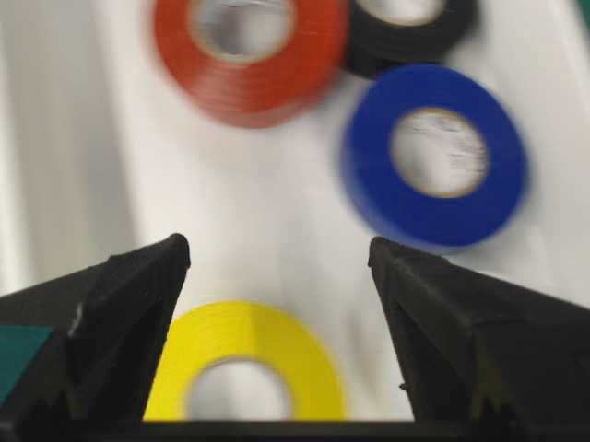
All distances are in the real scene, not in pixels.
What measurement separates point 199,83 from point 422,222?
0.097 meters

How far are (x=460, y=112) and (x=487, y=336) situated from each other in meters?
0.162

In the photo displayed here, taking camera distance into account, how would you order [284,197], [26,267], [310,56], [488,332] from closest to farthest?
[488,332]
[26,267]
[310,56]
[284,197]

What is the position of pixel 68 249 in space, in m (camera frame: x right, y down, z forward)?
(-0.076, 0.007, 0.205)

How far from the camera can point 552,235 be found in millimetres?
242

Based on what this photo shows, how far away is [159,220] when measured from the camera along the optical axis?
0.747 ft

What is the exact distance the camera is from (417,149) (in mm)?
249

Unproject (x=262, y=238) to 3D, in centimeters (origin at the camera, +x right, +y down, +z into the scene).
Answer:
(-1.1, 0.3, 23.2)

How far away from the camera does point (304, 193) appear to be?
0.783ft

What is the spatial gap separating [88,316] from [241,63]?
14.3 cm

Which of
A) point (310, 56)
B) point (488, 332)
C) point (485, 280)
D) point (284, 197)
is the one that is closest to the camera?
point (488, 332)

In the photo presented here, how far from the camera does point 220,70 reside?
0.718ft

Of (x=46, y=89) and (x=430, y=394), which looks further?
(x=46, y=89)

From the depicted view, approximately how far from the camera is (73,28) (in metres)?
0.241

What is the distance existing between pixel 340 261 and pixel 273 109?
6.4 cm

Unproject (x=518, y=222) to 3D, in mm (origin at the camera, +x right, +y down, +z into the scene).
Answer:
(94, -3, 247)

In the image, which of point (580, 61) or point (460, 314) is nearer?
point (460, 314)

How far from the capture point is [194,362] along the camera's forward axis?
198mm

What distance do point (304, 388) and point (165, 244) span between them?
0.084 metres

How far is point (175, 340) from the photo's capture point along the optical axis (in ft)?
0.654

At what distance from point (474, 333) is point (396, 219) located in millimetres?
125

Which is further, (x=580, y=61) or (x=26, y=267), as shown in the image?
(x=580, y=61)

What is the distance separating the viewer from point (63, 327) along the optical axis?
0.292 feet
